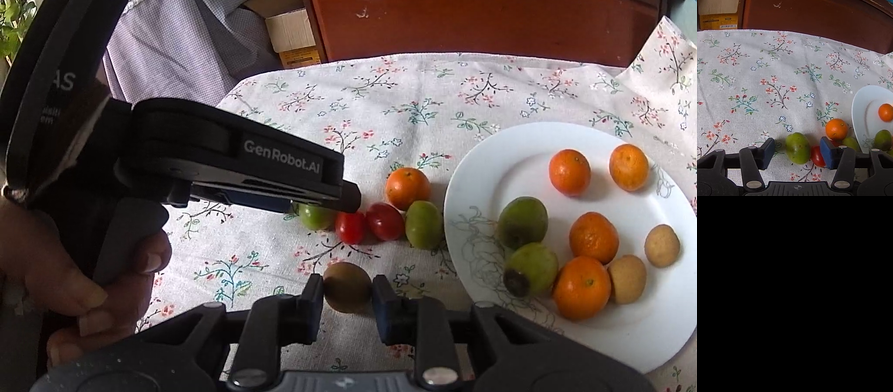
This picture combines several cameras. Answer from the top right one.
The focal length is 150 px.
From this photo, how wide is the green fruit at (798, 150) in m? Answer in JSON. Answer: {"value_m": 0.027}
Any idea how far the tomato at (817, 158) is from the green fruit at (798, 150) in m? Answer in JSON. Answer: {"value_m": 0.026}
